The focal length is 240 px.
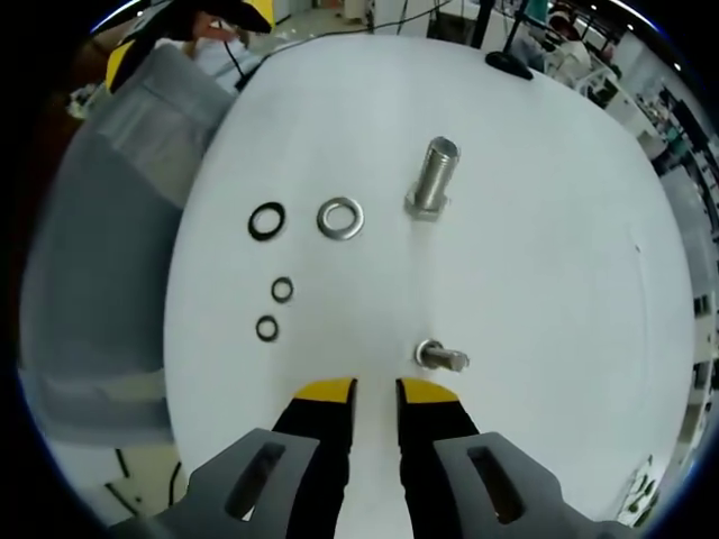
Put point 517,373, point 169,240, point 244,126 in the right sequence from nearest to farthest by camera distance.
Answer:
point 517,373, point 169,240, point 244,126

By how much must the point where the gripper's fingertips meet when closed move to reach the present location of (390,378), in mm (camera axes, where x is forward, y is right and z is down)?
(20, 11, 7)

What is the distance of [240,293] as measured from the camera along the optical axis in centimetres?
16.0

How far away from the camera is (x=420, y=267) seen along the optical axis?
16.5cm

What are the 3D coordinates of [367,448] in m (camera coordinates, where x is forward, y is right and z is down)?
(0.132, 0.000, 0.121)

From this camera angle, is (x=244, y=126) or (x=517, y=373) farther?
(x=244, y=126)

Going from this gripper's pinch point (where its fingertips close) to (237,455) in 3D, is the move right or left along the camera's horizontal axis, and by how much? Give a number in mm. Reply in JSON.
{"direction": "left", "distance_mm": 42}

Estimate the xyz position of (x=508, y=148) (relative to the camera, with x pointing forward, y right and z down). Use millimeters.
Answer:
(201, 153, -137)

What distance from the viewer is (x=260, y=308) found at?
0.518 ft

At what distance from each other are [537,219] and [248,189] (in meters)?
0.27

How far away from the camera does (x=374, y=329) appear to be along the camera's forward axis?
154 mm

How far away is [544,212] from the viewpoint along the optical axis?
0.591 ft

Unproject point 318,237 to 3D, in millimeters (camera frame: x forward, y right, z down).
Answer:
(171, -36, -27)

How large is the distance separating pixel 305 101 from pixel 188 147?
155mm

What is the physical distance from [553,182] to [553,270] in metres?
0.11

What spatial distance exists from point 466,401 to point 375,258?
12.2 centimetres

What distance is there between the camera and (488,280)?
163 mm

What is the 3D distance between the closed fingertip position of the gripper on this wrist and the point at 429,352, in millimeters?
37

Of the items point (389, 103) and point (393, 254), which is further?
point (389, 103)

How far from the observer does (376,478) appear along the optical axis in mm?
125

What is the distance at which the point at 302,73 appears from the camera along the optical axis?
9.57 inches

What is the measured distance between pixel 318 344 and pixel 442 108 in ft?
0.89

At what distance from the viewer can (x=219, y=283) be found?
0.16 m

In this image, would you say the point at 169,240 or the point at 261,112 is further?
the point at 261,112

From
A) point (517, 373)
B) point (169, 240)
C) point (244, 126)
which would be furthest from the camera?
point (244, 126)

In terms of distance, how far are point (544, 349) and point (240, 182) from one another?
0.992 ft

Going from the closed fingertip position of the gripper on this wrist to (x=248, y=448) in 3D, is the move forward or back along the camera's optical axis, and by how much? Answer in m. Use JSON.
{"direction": "back", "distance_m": 0.075}
